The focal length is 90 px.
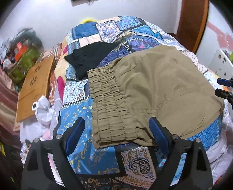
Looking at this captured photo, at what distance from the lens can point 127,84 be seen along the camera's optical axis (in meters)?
0.149

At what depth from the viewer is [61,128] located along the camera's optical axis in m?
0.214

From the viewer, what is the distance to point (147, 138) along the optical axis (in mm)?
104

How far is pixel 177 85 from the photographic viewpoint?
0.442 feet

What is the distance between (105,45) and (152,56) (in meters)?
0.373

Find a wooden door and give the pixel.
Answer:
(192, 23)

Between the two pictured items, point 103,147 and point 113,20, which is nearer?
point 103,147

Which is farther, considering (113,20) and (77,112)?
(113,20)

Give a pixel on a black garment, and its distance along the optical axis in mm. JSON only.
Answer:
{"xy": [91, 58], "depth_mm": 410}

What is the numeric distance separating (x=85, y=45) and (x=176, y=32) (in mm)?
2425

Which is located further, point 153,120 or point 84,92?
point 84,92

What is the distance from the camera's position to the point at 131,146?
0.105 metres

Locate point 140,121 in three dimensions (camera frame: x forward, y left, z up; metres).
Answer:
(0.114, -0.031, -0.037)

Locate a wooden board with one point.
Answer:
(36,82)

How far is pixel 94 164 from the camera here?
0.096 metres

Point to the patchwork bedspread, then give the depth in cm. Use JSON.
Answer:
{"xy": [90, 152], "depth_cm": 11.2}

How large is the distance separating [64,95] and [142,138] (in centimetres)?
31.7

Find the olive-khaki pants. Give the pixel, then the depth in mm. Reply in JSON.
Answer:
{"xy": [157, 87], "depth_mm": 139}

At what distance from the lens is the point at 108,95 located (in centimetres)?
14.6

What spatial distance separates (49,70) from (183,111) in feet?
2.160

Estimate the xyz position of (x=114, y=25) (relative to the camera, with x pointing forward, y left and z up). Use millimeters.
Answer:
(584, 26, 563)

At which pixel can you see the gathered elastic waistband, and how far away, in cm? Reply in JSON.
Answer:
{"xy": [107, 105], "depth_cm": 13.3}

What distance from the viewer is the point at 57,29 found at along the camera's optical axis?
2.949ft
